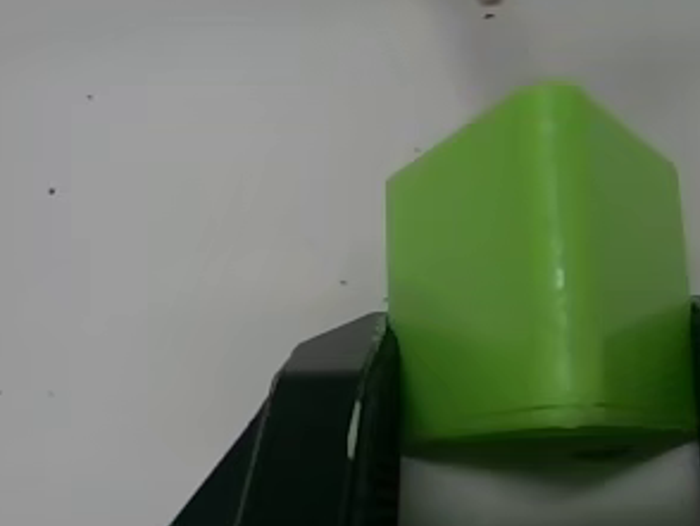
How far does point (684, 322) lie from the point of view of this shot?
approximately 9cm
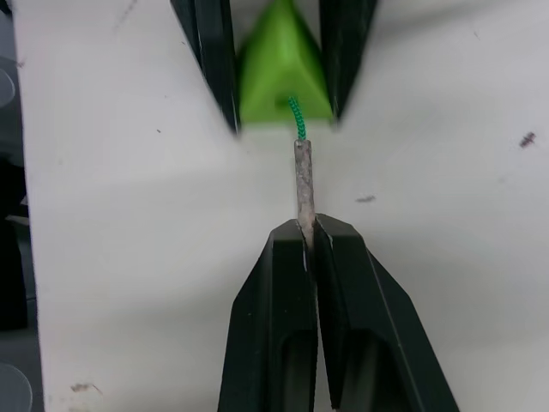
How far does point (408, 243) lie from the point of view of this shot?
approximately 10cm
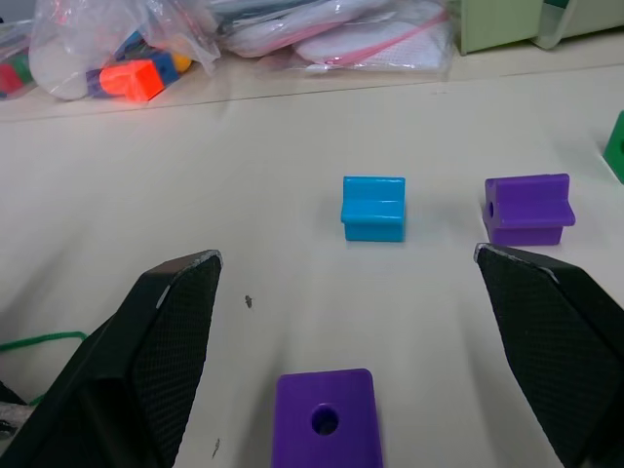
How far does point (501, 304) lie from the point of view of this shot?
approximately 9cm
